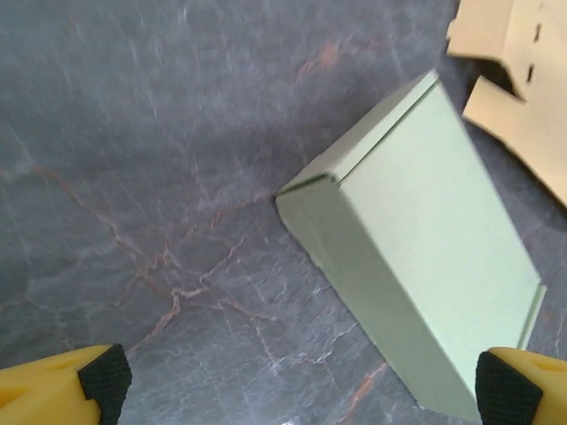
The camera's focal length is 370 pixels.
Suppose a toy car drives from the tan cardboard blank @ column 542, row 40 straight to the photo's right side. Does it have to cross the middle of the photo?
no
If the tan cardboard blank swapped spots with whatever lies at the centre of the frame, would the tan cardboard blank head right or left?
left
